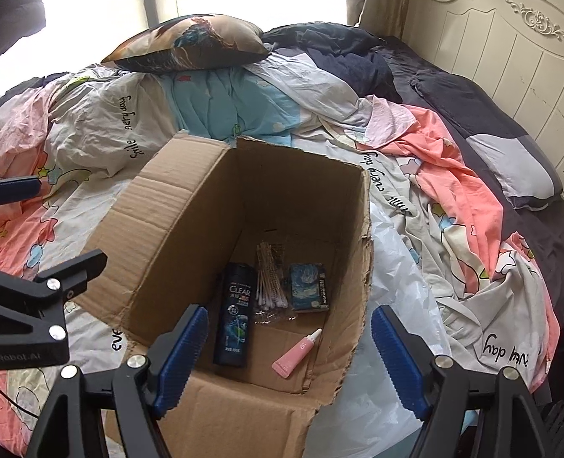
The patterned pillow at (192, 44) has a depth from the camera of 434 millimeters.
A string stretched from the dark shampoo bottle at (235, 315) to the starry-night tissue pack at (309, 288) would measure 98 millimeters.
The depth of the open cardboard box at (188, 223) is 239 millimeters.
Going straight from the open cardboard box at (188, 223) to the pink tube at (295, 353) covers 190 millimeters.
As the crow flies, the patterned pillow at (192, 44) to the point at (494, 315) is 753 millimeters.
The range from the camera to the pink tube at (295, 353) is 279 millimeters.
